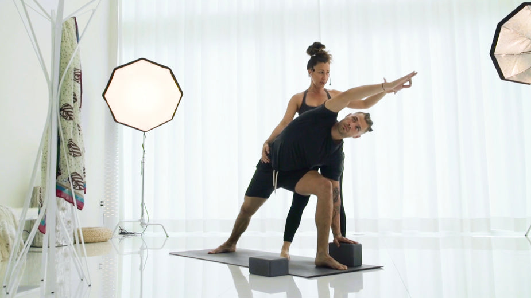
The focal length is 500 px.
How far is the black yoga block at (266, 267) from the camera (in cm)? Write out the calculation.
Edge pixels: (248, 266), (288, 266)
True size ≈ 16.5 cm
Apparent size = 288 − 248 = 40 px
Depth = focal length × true size / apparent size = 500 × 16.5 / 40 = 206.2 cm
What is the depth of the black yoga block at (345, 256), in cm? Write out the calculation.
Edge pixels: (329, 254), (361, 254)
True size ≈ 15.3 cm
Apparent size = 361 − 329 = 32 px
Depth = focal length × true size / apparent size = 500 × 15.3 / 32 = 239.1 cm
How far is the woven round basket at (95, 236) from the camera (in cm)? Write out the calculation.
Edge pixels: (81, 234), (112, 233)
True size ≈ 23.4 cm
Apparent size = √((112 − 81)² + (234 − 233)²) = 31 px
Depth = focal length × true size / apparent size = 500 × 23.4 / 31 = 377.4 cm
